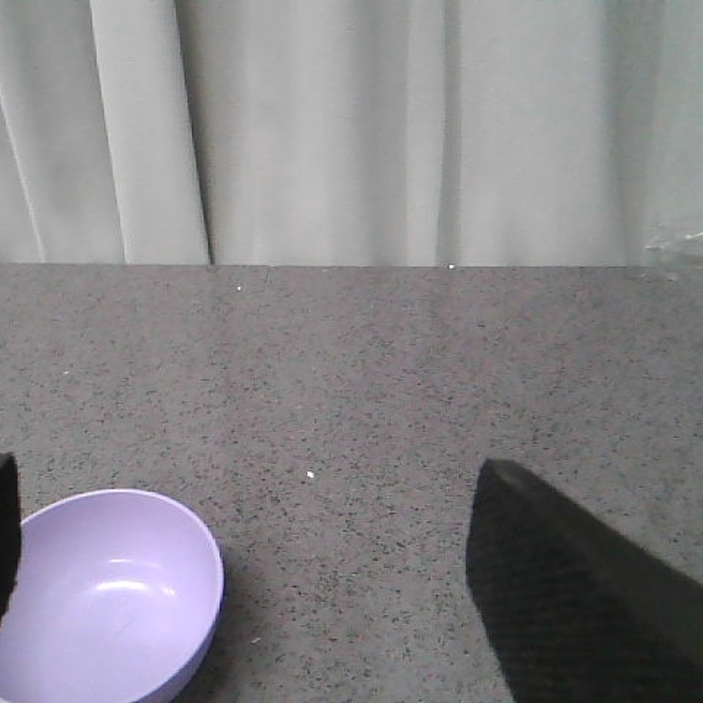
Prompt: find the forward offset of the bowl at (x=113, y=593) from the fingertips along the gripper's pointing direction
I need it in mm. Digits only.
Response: 227

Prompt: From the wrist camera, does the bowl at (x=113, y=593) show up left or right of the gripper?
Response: left

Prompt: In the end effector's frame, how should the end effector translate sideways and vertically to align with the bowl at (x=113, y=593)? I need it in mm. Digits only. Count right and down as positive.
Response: (-74, 217)

